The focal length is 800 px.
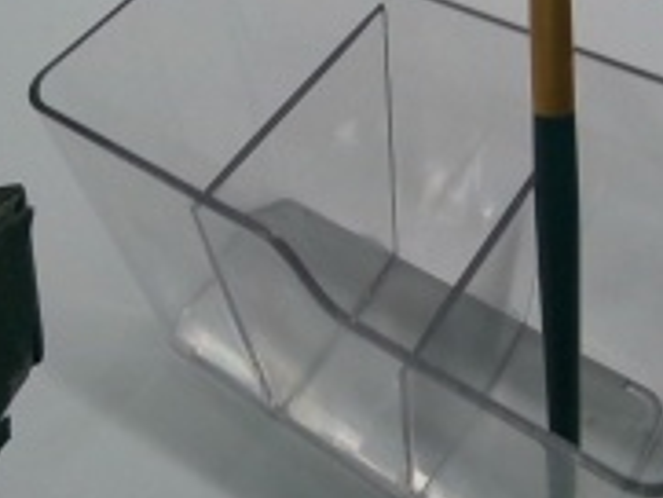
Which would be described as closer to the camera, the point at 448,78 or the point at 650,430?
the point at 448,78

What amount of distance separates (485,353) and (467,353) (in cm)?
1.9

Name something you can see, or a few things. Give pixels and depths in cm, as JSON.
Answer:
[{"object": "organizer", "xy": [309, 166], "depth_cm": 16.2}, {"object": "paintbrush", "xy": [554, 203], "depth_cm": 14.6}]

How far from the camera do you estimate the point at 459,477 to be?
5.98 inches

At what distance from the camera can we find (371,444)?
178 mm

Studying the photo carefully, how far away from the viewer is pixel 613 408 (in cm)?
20.6

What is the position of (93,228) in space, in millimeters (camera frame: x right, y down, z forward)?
(-77, -7, 256)

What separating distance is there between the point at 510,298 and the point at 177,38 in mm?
94

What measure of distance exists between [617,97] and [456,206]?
0.217 ft

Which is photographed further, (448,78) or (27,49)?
(27,49)

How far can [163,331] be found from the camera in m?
0.230

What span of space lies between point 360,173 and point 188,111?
0.043m

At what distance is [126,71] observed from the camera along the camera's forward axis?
16.3 cm

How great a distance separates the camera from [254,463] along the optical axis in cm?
21.0

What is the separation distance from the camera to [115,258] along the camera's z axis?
250mm

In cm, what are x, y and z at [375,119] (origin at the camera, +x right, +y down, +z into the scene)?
(1.0, -3.0, 17.9)

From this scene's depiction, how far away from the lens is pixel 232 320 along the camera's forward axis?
0.169m

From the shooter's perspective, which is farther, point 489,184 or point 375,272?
point 375,272
